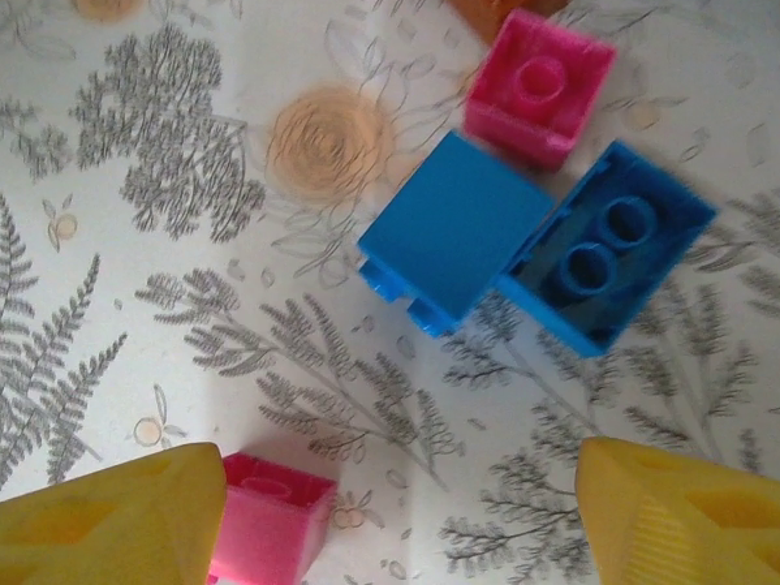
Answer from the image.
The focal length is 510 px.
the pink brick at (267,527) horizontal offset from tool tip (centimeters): 3.0 to the left
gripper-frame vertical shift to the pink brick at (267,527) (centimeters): 2.8 down
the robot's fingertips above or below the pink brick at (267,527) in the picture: above
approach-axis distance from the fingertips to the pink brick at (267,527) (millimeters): 9
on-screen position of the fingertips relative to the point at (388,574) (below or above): above
